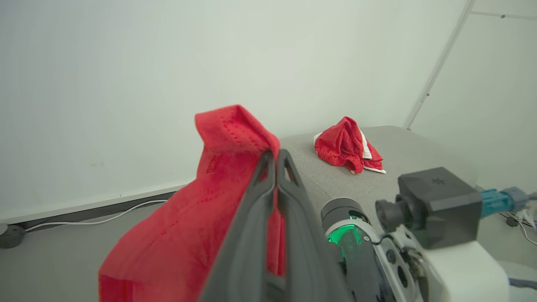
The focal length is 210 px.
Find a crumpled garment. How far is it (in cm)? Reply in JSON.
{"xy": [343, 147], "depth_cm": 56.5}
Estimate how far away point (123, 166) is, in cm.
57.5
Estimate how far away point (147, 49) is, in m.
0.468
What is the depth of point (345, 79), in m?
0.915
